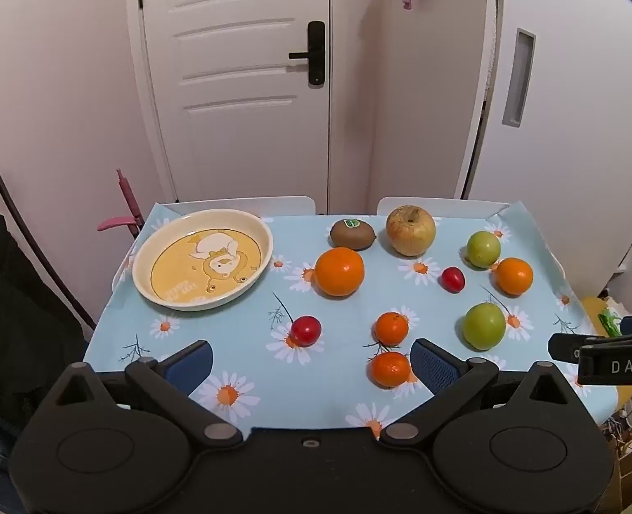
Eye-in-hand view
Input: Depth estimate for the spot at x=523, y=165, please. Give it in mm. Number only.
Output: 519
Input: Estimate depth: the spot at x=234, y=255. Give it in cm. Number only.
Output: 42.9
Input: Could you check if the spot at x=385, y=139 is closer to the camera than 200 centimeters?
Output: Yes
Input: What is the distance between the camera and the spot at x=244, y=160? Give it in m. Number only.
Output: 1.329
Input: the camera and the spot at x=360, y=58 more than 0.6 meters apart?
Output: Yes
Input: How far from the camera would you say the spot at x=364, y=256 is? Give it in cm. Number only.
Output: 43.8
